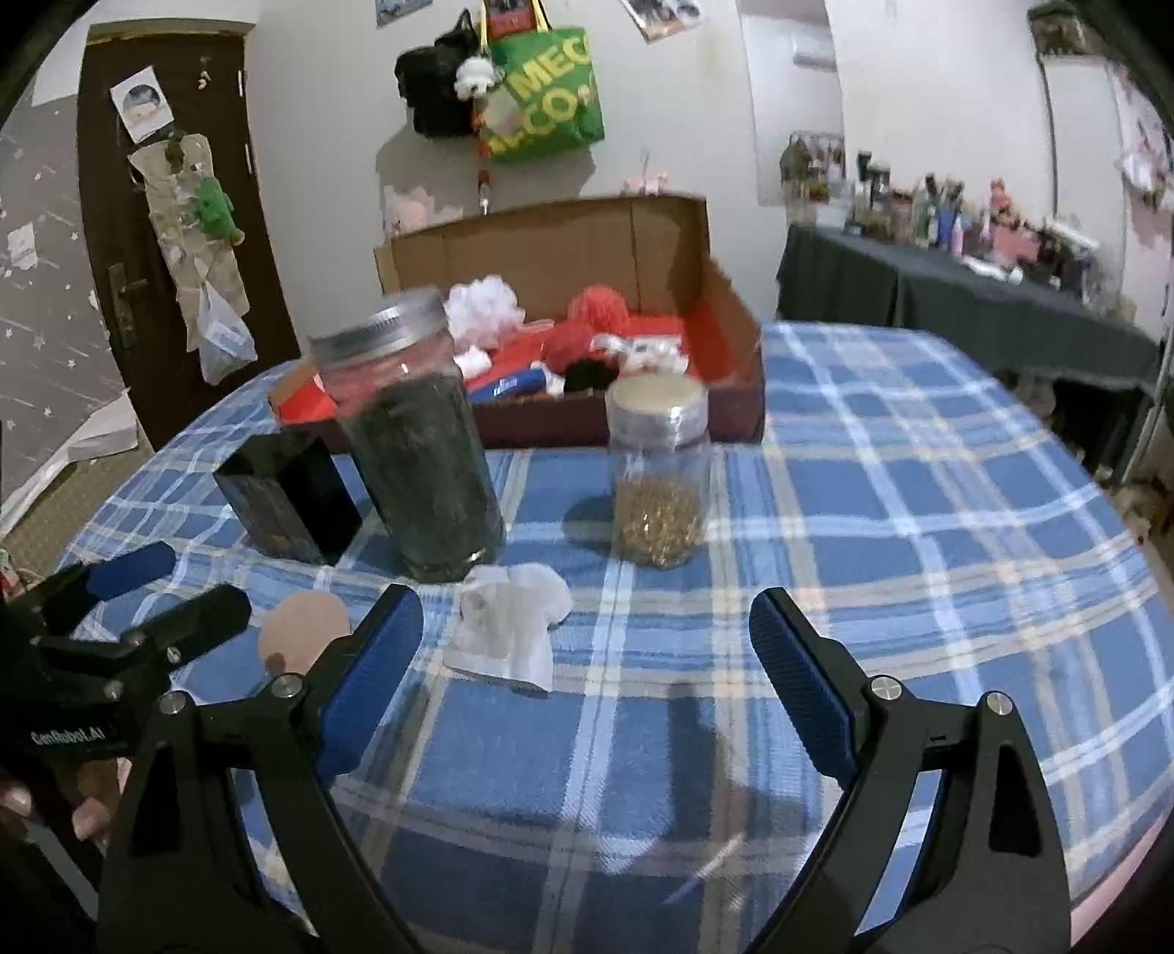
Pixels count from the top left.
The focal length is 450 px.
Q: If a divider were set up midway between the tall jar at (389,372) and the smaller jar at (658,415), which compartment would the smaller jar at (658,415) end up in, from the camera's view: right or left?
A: right
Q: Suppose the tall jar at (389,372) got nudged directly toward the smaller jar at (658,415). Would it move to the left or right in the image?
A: right
